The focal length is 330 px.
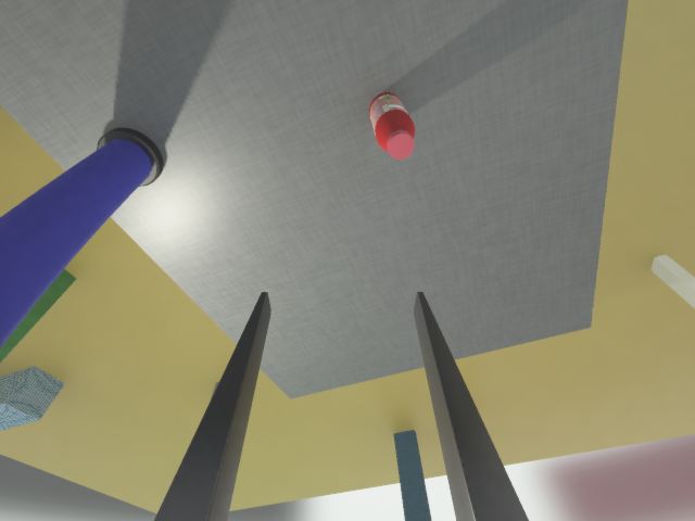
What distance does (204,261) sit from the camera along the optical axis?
0.674 metres

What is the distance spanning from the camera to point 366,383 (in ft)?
8.791

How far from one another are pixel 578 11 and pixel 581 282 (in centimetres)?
53.4

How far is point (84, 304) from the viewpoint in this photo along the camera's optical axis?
2.035 meters

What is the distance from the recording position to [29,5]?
414 millimetres

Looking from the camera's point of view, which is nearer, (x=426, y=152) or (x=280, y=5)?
(x=280, y=5)

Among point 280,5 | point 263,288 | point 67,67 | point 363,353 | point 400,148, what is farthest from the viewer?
point 363,353

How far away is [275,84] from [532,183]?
460mm

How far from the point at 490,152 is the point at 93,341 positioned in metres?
2.699

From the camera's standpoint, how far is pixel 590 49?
1.510 ft

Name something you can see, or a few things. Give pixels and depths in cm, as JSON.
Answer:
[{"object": "bottle", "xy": [392, 125], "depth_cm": 39.4}]

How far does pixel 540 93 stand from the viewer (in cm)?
49.4

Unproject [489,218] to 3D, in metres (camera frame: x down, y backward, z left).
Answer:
(-0.079, -0.629, -0.269)

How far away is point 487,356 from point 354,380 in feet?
6.157

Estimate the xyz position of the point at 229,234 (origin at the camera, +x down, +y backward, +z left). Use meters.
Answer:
(-0.049, -0.636, 0.226)

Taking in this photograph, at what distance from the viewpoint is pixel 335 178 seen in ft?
1.869

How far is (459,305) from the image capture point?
2.551ft

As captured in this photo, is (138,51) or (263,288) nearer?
(138,51)
